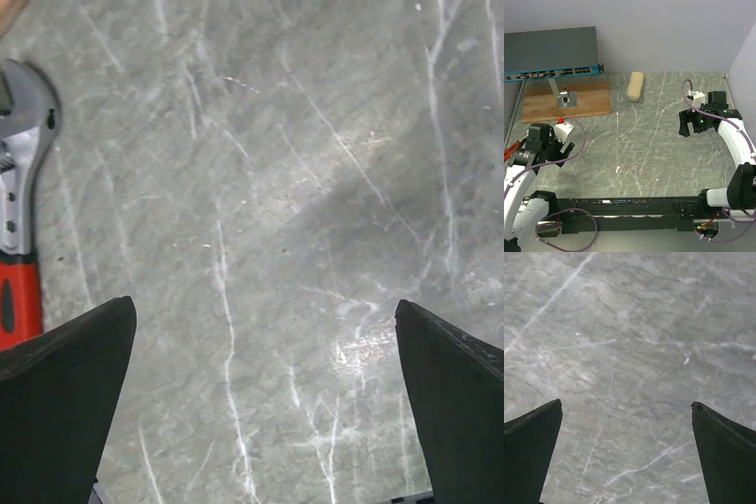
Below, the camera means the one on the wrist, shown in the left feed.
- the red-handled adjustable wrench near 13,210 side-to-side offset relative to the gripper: 0.176 metres left
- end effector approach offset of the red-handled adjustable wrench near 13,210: 0.131 metres
